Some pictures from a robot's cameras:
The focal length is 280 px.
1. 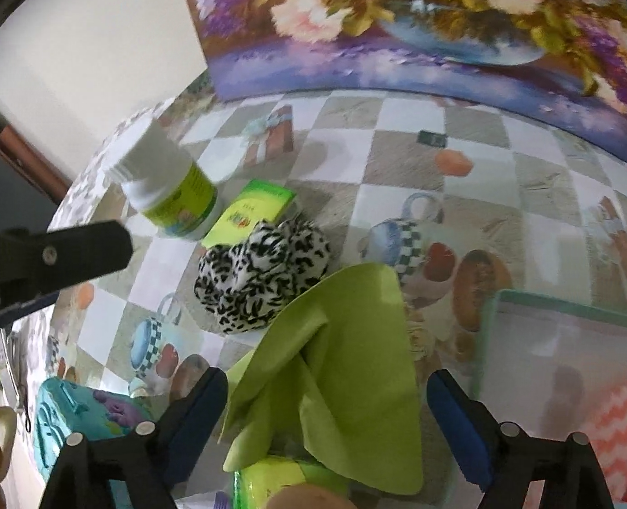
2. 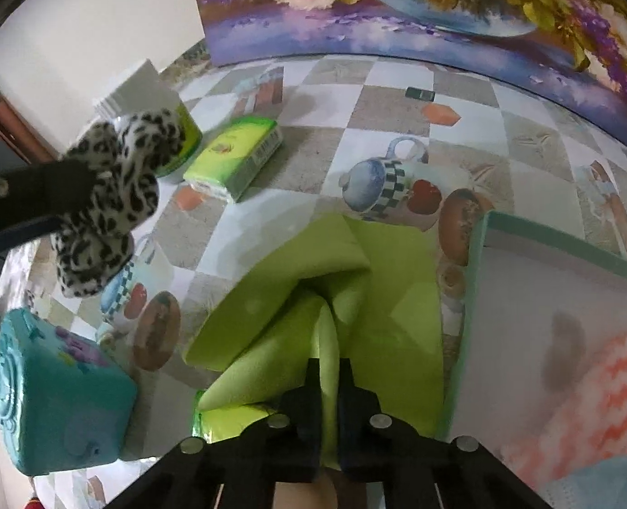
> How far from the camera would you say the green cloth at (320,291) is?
Approx. 12.3 centimeters.
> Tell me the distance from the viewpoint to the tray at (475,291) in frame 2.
Approx. 9.7 centimeters.
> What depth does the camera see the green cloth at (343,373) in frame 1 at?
Approx. 14.6 centimeters.
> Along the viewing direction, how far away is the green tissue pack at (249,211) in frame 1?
Approx. 18.9 centimeters.
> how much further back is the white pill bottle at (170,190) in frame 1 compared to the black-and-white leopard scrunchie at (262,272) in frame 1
Approx. 3.5 centimeters.
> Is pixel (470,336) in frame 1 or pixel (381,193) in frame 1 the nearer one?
Pixel (470,336) in frame 1.
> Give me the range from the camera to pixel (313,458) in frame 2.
Approx. 6.0 centimeters.
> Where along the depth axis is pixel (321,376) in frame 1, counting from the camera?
Approx. 14.7 centimeters.
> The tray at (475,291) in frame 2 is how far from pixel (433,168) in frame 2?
Approx. 9.9 centimeters.
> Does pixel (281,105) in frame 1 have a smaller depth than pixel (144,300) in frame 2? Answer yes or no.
No.
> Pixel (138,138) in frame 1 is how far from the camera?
Approx. 14.1 centimeters.
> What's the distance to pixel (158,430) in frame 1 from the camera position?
Approx. 6.2 centimeters.
